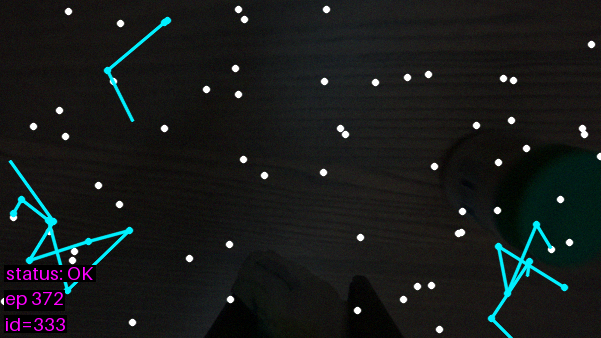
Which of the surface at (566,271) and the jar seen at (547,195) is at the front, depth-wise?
The nearer one is the jar seen at (547,195).
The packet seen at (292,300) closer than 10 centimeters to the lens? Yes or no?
Yes
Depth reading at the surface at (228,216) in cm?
It's about 25.5 centimeters away.
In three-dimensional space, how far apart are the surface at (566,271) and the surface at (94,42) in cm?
The distance is about 40.1 centimeters.
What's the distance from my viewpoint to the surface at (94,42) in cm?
I'd say 22.2 centimeters.
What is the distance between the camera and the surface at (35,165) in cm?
It's about 23.3 centimeters away.
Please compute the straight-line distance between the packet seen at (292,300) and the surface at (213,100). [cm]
Best guess: 18.9 centimeters.
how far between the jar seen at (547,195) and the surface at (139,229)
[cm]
Looks like 25.4 centimeters.
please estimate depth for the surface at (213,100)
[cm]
Depth: 23.7 centimeters.
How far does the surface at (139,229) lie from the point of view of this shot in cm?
It's roughly 25.0 centimeters from the lens.
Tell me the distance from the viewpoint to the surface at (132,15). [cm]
Around 22.1 centimeters.
